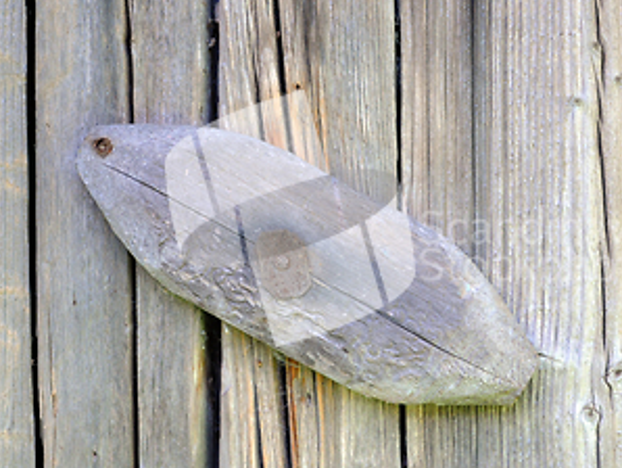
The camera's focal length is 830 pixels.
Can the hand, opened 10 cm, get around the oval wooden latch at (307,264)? yep
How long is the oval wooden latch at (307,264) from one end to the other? 0.220 m
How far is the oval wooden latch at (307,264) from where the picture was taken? 0.361 m
